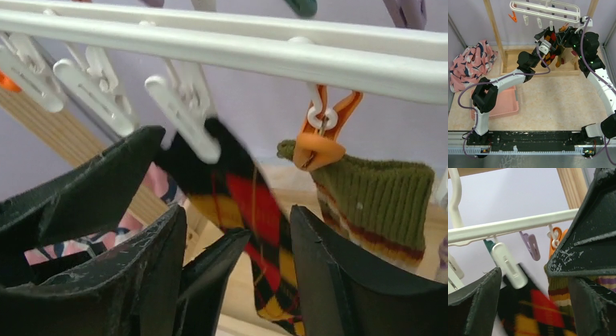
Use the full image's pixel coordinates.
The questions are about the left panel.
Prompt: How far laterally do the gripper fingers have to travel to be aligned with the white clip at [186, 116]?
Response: 0.027 m left

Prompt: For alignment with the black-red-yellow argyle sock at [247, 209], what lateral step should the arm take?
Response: 0.002 m right

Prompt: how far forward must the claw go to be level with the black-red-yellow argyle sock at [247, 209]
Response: 0.029 m

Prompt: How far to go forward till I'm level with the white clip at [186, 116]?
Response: 0.046 m

